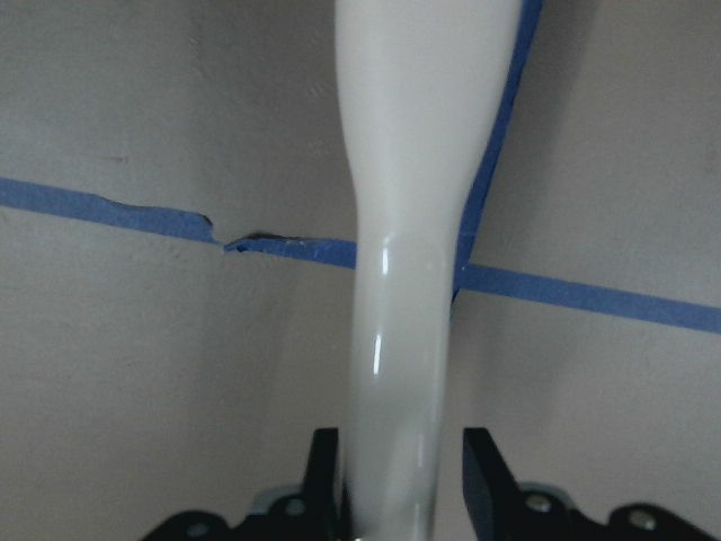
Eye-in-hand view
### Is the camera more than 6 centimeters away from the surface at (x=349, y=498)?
Yes

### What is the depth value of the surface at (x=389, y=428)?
Around 11.9 centimeters

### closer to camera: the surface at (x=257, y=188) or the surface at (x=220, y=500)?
The surface at (x=257, y=188)

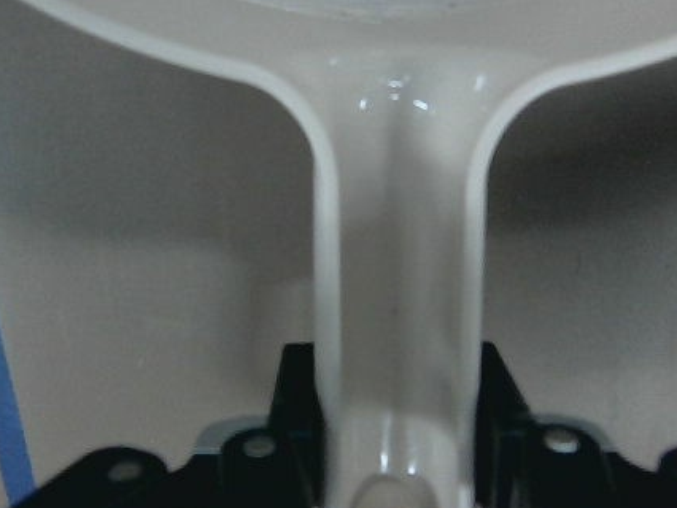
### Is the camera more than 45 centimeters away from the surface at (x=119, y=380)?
No

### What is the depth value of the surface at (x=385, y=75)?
Around 14.8 centimeters

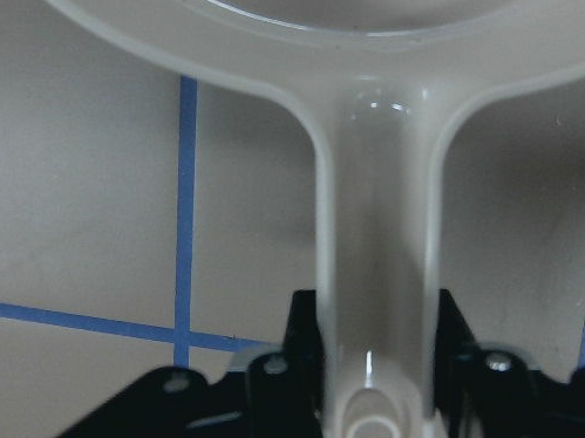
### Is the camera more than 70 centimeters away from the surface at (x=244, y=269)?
No

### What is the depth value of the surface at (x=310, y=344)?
Around 12.4 centimeters

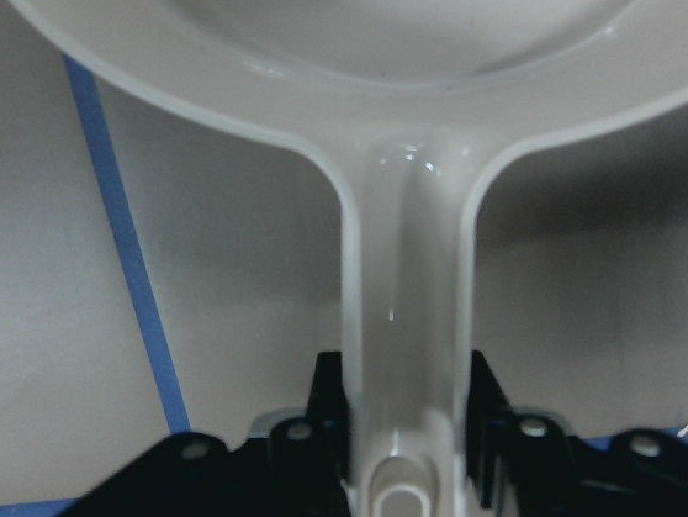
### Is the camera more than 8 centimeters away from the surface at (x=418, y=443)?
Yes

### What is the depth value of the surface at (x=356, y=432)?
Around 13.7 centimeters

